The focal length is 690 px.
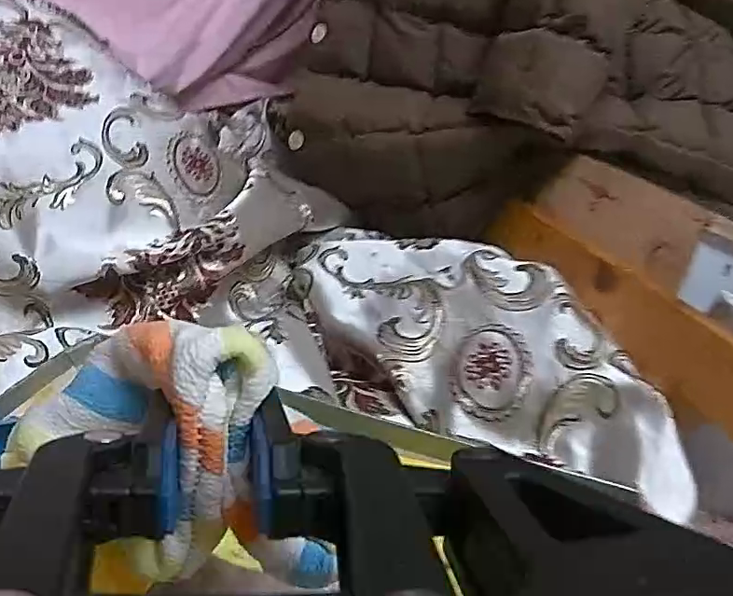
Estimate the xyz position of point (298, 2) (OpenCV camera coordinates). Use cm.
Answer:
(-8.9, -43.9, 97.8)

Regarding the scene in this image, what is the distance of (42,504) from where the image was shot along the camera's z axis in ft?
0.24

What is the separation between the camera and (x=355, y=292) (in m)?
0.61

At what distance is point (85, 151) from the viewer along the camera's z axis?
0.58 m

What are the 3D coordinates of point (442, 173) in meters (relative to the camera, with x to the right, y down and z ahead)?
(0.074, -0.118, 0.664)

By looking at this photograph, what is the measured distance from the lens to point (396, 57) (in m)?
0.71

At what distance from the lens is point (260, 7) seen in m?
0.94

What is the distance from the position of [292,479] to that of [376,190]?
61.0cm

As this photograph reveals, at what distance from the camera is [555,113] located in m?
0.58

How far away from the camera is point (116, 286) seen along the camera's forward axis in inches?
20.39

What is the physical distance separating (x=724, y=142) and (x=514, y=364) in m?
0.38

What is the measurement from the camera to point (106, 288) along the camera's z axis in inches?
20.20

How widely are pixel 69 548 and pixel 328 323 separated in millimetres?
531

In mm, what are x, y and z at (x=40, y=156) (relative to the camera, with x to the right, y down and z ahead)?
(-277, -122, 547)

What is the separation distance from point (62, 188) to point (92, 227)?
1.82 inches

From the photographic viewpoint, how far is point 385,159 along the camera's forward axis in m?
0.69

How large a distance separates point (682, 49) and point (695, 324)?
0.39 metres
